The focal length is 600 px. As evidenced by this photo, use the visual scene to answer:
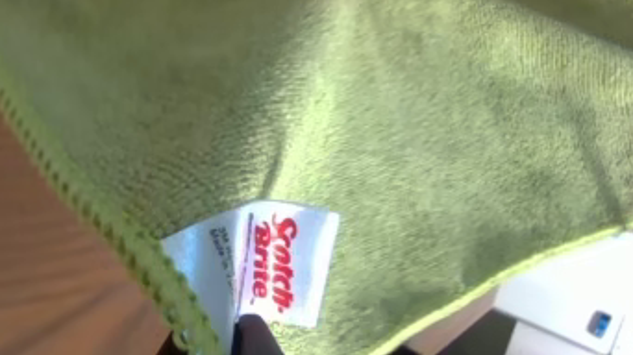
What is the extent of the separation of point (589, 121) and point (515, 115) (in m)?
0.029

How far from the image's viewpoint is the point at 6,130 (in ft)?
0.705

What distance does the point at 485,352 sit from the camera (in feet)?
12.626

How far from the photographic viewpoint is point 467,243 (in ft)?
0.770

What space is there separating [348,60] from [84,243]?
14.9cm

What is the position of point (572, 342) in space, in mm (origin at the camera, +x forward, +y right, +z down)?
(3608, 1364, 891)

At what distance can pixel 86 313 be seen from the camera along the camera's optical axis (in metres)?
0.286

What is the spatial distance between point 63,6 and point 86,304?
0.159 metres

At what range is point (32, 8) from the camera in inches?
6.89

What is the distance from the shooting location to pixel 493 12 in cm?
24.6

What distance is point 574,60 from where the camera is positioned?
0.821 ft

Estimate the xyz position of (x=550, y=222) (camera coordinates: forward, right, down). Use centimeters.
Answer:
(24.9, 8.7, 1.7)

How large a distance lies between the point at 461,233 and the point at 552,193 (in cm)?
4.3

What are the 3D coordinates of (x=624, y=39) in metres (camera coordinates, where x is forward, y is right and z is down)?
(0.261, 0.123, -0.056)

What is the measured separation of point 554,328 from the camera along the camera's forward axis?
3.646m

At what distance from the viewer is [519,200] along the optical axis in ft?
0.812

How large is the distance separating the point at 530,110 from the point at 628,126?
0.038 metres

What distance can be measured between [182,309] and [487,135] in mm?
192
